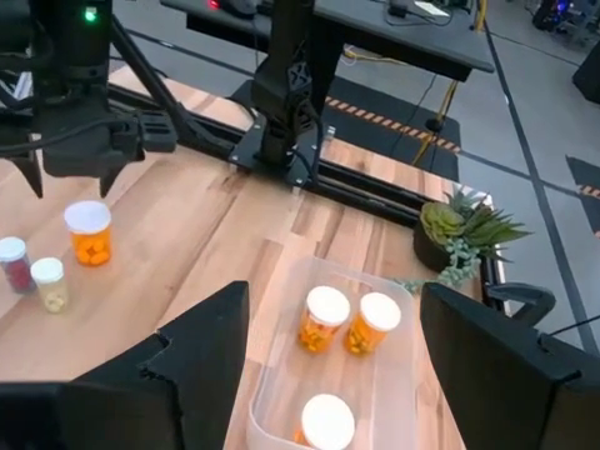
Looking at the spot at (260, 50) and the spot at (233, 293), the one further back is the spot at (260, 50).
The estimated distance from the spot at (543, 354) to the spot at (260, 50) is 39 inches.
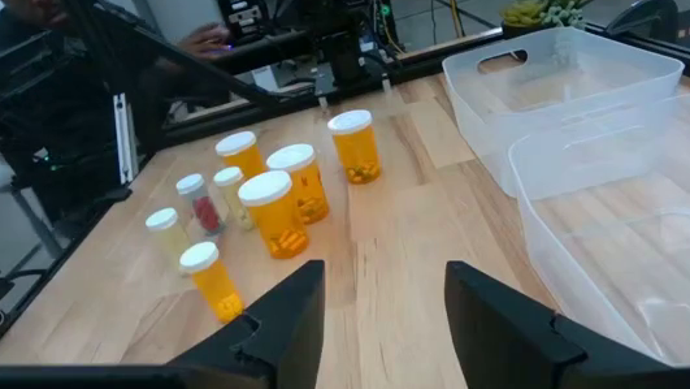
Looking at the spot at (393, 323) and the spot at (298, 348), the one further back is the spot at (393, 323).
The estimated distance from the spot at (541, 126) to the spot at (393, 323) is 7 inches.
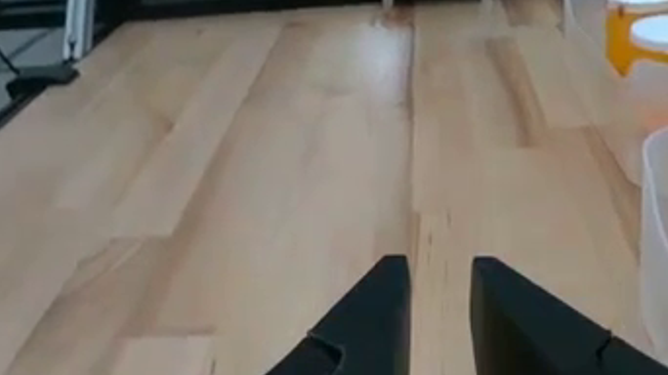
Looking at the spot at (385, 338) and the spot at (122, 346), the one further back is the spot at (122, 346).
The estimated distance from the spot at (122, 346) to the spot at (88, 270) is 3 inches.
